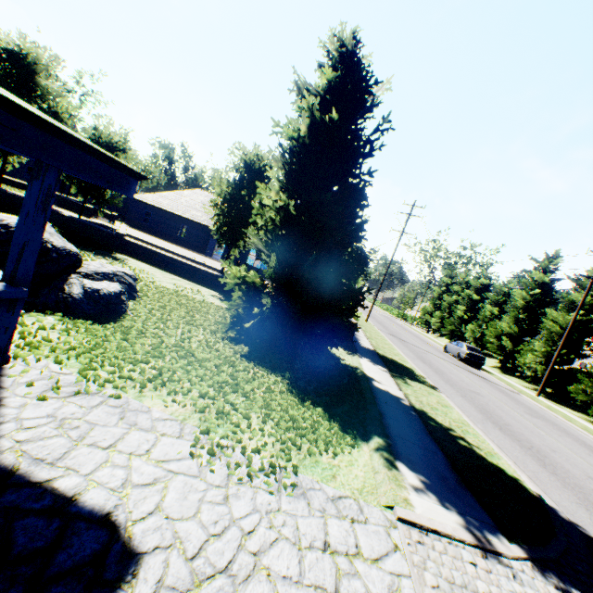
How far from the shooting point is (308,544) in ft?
9.72

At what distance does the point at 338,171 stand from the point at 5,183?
34.2 metres

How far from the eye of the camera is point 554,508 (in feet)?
18.5

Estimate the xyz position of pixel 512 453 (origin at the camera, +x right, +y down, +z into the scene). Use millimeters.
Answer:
(5755, 4177, 7887)

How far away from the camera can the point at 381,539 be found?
3.37 meters

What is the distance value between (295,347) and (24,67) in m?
21.6

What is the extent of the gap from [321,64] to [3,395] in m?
11.3

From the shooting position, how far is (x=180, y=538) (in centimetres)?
256

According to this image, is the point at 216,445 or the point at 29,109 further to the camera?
the point at 216,445

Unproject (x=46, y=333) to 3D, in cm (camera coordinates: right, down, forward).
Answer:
(-422, 62, 502)

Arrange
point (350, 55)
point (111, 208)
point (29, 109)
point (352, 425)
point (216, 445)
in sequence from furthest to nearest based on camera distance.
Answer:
1. point (111, 208)
2. point (350, 55)
3. point (352, 425)
4. point (216, 445)
5. point (29, 109)

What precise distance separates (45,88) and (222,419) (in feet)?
75.4

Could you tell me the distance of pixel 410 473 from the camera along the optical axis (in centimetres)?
480

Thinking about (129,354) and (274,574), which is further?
(129,354)

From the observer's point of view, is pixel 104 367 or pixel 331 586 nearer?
pixel 331 586

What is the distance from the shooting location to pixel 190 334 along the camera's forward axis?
716cm

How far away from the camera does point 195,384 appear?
5133 mm

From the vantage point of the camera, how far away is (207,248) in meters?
34.8

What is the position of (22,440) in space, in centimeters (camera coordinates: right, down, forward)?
(-268, 141, 290)

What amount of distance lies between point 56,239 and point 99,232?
34.1 feet

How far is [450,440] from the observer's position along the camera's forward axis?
22.3 ft

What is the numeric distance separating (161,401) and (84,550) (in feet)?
7.23

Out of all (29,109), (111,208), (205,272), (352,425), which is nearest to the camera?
(29,109)
